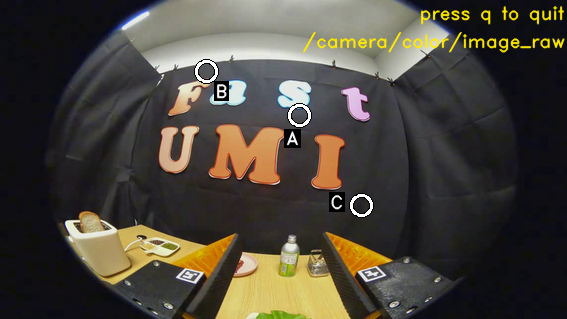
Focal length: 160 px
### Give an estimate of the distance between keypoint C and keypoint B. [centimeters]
147.7 centimeters

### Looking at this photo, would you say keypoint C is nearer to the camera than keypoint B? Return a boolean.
true

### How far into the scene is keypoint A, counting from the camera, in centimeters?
86.6 centimeters

